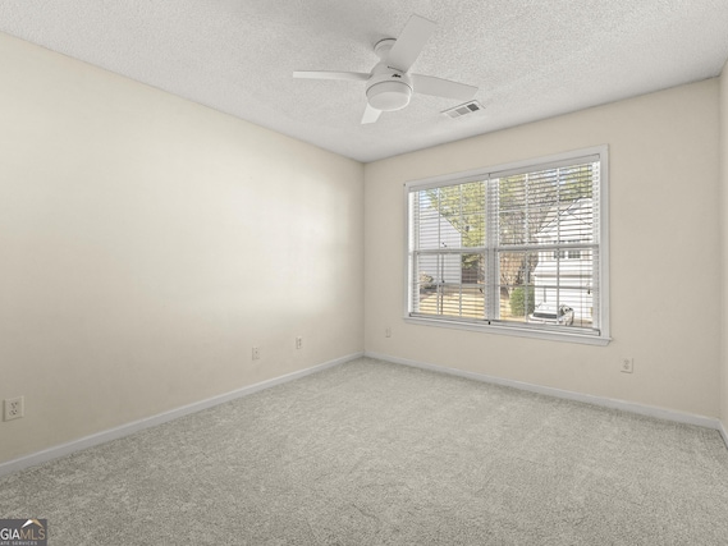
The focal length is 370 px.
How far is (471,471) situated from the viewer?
2161 mm

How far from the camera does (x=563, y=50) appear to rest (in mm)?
2311

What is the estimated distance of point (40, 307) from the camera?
236cm

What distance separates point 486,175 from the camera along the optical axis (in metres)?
3.84

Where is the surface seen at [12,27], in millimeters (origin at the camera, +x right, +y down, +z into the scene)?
(-2033, -1423, 2194)

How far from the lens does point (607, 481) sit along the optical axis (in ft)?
6.65

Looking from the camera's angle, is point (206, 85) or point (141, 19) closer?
point (141, 19)

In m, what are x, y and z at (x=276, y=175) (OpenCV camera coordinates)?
(-0.89, -1.01, 3.84)

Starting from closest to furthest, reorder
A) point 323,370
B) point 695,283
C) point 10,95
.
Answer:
point 10,95 → point 695,283 → point 323,370

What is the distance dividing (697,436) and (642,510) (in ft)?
3.97

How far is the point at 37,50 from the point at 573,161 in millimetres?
4065

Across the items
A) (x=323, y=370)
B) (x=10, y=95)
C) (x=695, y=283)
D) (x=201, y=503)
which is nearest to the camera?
(x=201, y=503)

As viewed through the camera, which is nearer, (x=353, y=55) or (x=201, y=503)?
(x=201, y=503)

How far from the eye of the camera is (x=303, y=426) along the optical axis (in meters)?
2.81

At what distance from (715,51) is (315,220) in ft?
11.6

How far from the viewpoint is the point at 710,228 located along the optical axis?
8.66 feet

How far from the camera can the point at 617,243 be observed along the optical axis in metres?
3.04

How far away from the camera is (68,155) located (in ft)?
8.11

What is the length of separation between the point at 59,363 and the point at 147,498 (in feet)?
3.74

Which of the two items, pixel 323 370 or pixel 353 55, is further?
pixel 323 370

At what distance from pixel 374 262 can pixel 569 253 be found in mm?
2308

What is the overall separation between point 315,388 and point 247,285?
47.7 inches

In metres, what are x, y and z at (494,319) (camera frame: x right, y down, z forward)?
(1.39, 0.49, 3.85)
